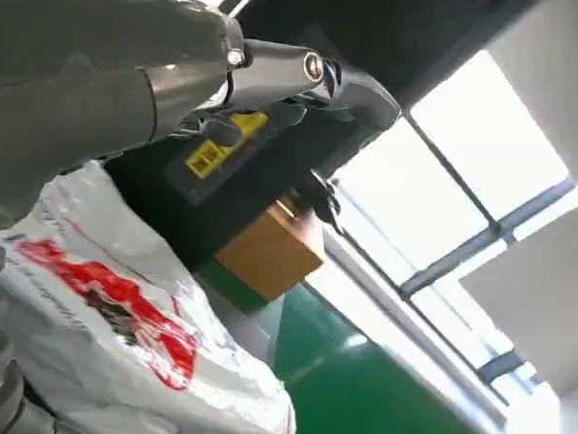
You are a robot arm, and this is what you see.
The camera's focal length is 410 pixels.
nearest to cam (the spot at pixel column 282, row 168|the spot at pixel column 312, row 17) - The spot at pixel column 312, row 17.
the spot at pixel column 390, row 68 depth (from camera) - 31 cm.
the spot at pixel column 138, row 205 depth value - 41 cm.
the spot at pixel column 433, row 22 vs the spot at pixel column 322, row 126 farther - The spot at pixel column 322, row 126.
